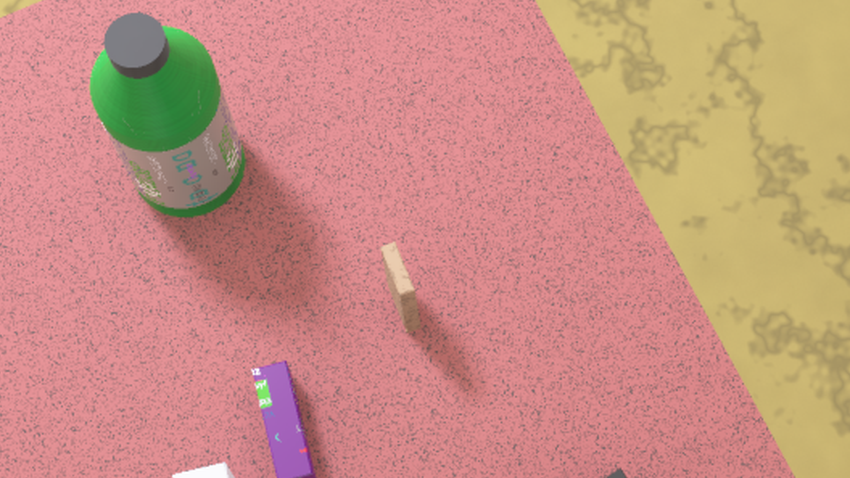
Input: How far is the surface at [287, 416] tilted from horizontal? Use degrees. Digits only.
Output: 1
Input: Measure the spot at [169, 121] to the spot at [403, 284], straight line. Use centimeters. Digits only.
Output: 15
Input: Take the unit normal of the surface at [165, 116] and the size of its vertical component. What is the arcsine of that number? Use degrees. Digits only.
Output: 31
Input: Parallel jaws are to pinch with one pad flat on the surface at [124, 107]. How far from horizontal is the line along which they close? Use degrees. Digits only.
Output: 31
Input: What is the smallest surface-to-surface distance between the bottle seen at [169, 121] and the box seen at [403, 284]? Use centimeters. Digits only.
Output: 11
